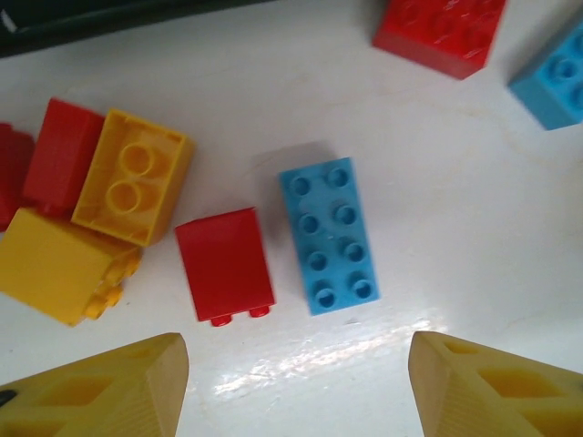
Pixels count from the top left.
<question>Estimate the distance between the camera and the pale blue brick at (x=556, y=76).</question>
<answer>15.3 cm</answer>
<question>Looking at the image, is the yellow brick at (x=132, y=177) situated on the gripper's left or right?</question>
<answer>Left</answer>
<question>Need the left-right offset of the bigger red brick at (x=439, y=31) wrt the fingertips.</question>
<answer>6.0 cm right</answer>
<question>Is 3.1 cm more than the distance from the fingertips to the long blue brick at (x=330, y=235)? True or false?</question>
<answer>False</answer>
